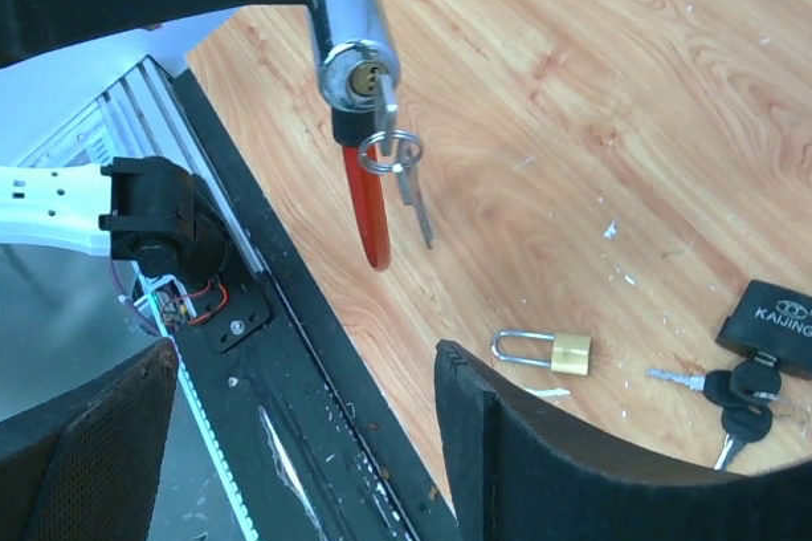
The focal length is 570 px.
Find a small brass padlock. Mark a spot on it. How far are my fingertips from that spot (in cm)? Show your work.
Where the fingertips would meet: at (306, 355), depth ~ 14.9 cm
Small brass padlock: at (567, 362), depth ~ 42.2 cm
Ahead = object depth - fingertip depth = 42.2 - 14.9 = 27.3 cm
Right of the fingertips ~ 18.2 cm
Down from the fingertips ~ 4.1 cm
Straight-line distance = sqrt(ahead**2 + right**2 + down**2) = sqrt(27.3**2 + 18.2**2 + 4.1**2) = 33.1 cm
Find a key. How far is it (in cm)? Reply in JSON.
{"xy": [746, 422], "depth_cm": 37.4}
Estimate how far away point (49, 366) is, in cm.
63.4
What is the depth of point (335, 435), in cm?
48.8
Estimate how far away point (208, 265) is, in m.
0.543
